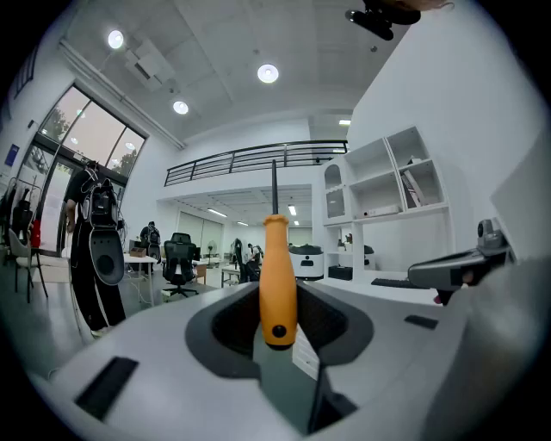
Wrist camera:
Prompt: Say whether the spot at pixel column 279, row 124 is located less than 6 m from the camera that shot this.
Response: yep

Prompt: what depth is the spot at pixel column 205, row 226 at
I need it in m. Round it.
Response: about 5.5 m

Prompt: From where this photo was taken, how far away is the spot at pixel column 179, row 116 (m)? Round it.
Response: about 3.3 m

Prompt: Tell me how far into the scene the spot at pixel column 390, row 288 sits, measured from the camera. I need it in m. Round it.
Response: about 0.7 m

Prompt: Which is nearer to us in this shot, the spot at pixel column 269, row 193 or the spot at pixel column 256, row 170?
Response: the spot at pixel column 256, row 170

